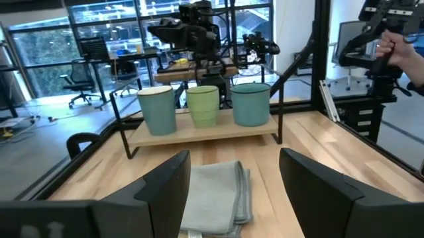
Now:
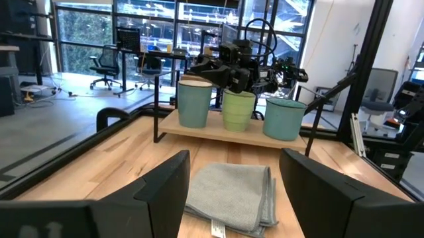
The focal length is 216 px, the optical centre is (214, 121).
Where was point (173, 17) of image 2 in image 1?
[135, 15]
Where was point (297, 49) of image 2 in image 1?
[267, 19]
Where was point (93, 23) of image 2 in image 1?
[55, 39]
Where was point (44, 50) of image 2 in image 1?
[10, 80]
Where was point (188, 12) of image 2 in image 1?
[151, 5]
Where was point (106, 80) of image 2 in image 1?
[84, 96]
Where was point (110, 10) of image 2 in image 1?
[68, 22]
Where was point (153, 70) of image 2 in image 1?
[128, 74]
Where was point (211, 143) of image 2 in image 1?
[187, 145]
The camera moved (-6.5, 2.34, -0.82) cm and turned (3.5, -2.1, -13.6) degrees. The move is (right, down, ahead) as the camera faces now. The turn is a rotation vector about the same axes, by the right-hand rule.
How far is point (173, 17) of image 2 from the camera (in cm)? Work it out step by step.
Match in image 1: (135, 15)
Lens distortion: small
Without the rotation = (135, 15) rotated by (-3.5, 2.1, 13.6) degrees = (170, 18)
Disparity in x = 170 − 173 = -3 px, too small to triangulate
Depth ≈ 433.1 cm
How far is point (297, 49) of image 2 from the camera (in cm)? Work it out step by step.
Match in image 1: (267, 19)
Lens distortion: small
Without the rotation = (267, 19) rotated by (-3.5, 2.1, 13.6) degrees = (295, 49)
Disparity in x = 295 − 297 = -2 px, too small to triangulate
Depth ≈ 442.8 cm
